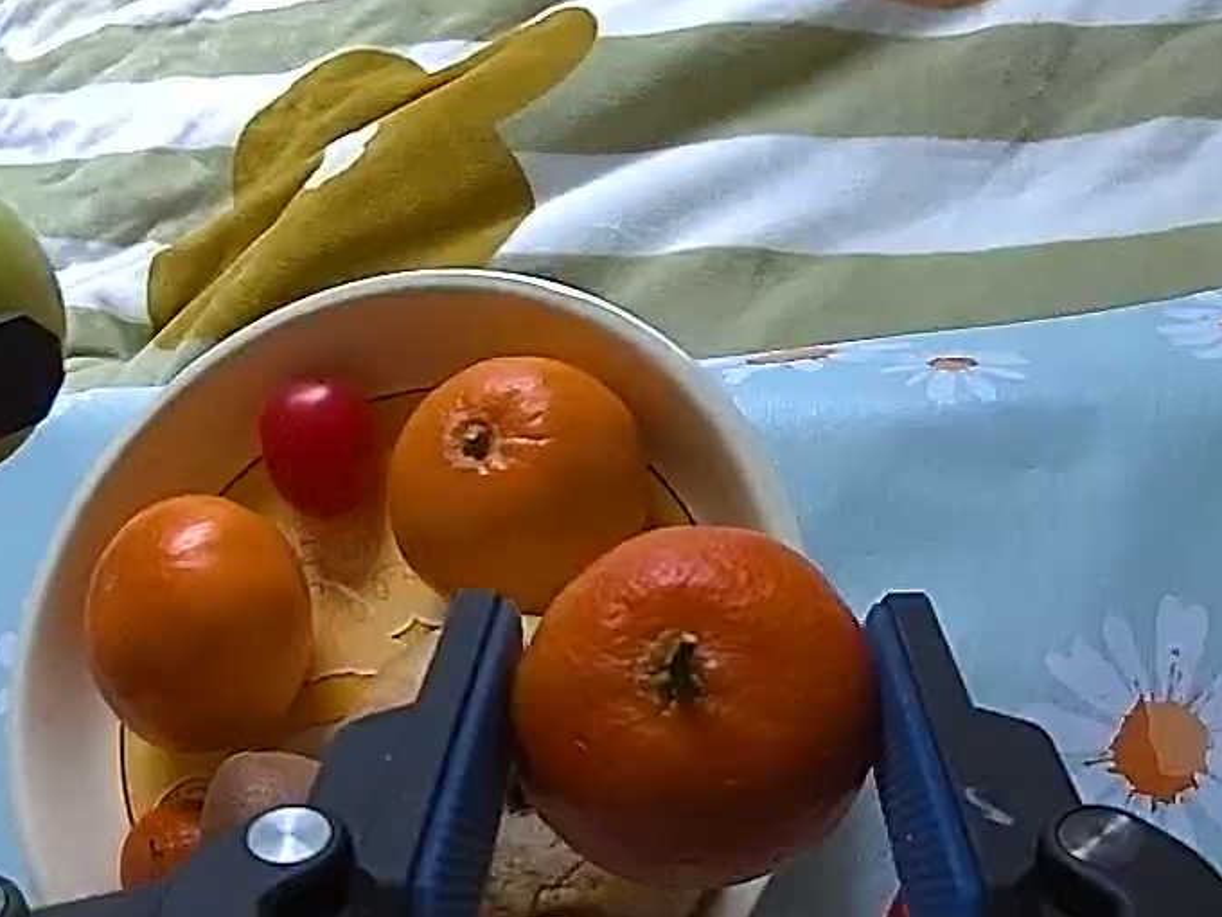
Input: If the robot pushed the pale brown fruit at (556, 894) sideways toward the cherry tomato at (317, 445), would it push to the right or left, as seen by the camera?
Output: left
Input: Ranking the objects by how close they appear to the image's bottom edge, closest first, does the pale brown fruit at (556, 894) rank above the cherry tomato at (317, 445)?
Output: yes
Input: If the robot must leave behind whichever item appears nearer the bottom of the photo, which of the orange tangerine at (699, 705) or the pale brown fruit at (556, 894) does it take?
Output: the orange tangerine
Input: Horizontally speaking, is the pale brown fruit at (556, 894) between the cherry tomato at (317, 445) and the right edge of the image?
Output: yes
